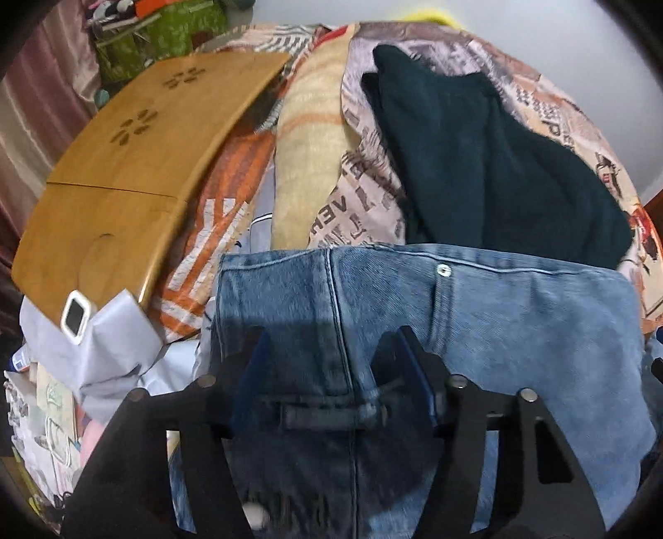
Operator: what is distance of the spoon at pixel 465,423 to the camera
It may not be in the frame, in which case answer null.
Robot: null
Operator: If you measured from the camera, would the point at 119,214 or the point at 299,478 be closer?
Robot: I'd say the point at 299,478.
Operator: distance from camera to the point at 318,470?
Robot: Its depth is about 9.2cm.
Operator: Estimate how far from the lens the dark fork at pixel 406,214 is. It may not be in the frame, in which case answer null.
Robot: null
